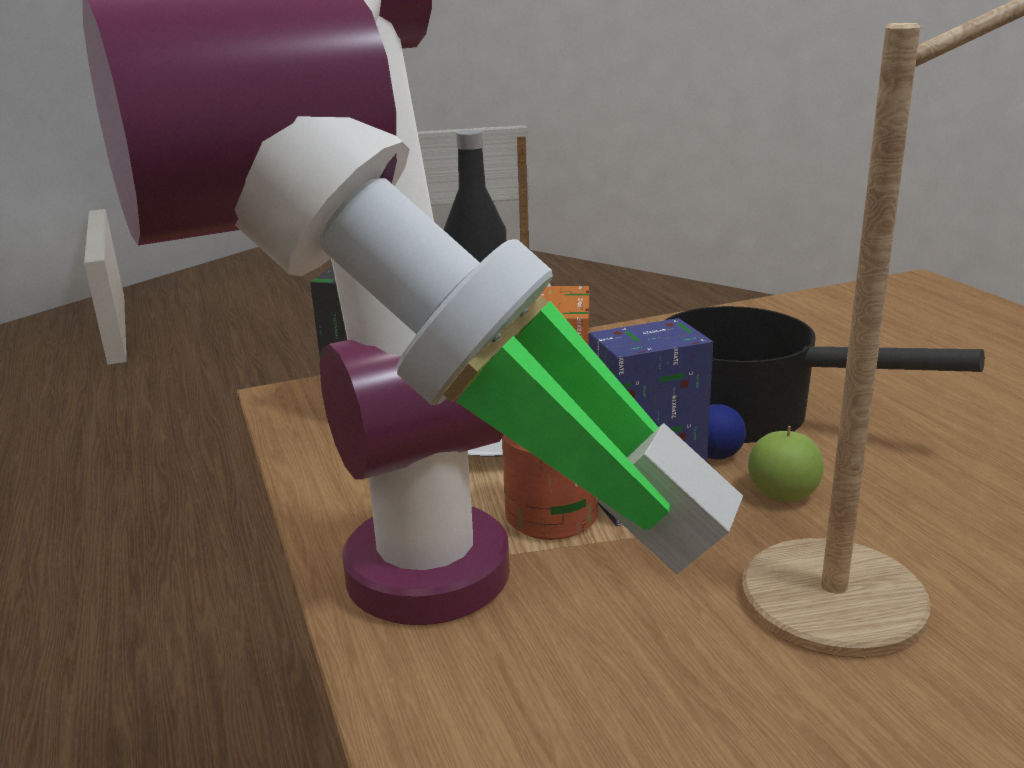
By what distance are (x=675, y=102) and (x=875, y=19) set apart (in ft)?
2.77

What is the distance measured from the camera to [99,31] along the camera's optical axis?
38.4cm

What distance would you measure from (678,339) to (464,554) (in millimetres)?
265

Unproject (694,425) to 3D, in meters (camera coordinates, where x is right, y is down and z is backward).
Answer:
(0.165, 0.038, -0.867)

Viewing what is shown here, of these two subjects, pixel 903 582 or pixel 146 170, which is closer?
pixel 146 170

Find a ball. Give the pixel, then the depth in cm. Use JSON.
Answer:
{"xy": [724, 432], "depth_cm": 95.9}

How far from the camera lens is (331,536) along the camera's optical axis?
0.89 m

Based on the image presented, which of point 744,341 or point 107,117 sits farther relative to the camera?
point 744,341

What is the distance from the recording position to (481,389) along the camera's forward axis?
0.43 metres

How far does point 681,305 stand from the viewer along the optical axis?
12.725ft

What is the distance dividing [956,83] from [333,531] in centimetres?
312.8

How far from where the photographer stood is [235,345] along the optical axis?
365.5cm

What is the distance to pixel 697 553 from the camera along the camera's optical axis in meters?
0.43

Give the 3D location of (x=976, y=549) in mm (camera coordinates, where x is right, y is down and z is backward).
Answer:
(403, 143, -830)

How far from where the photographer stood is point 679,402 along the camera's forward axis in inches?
33.54

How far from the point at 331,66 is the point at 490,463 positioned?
628 mm

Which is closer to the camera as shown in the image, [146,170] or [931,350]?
[146,170]

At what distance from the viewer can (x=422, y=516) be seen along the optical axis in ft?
2.47
